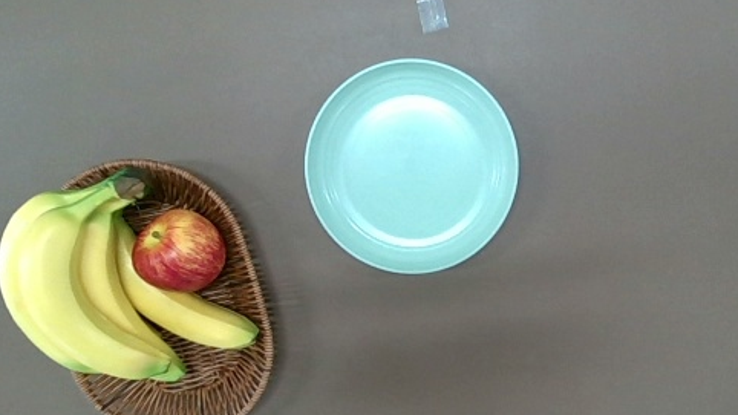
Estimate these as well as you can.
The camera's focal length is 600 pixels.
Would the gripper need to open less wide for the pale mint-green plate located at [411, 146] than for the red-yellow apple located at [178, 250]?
no
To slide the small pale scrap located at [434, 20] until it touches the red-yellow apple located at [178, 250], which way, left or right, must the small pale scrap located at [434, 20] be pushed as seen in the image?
left
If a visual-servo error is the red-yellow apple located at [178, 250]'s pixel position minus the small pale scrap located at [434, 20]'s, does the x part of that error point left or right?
left
